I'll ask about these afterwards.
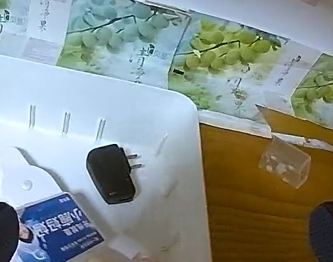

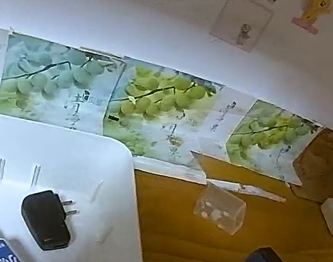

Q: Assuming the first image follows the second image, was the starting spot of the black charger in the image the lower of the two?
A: yes
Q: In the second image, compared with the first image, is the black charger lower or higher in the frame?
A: lower
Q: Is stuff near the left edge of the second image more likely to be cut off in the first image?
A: no
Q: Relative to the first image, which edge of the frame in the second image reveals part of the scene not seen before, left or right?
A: right
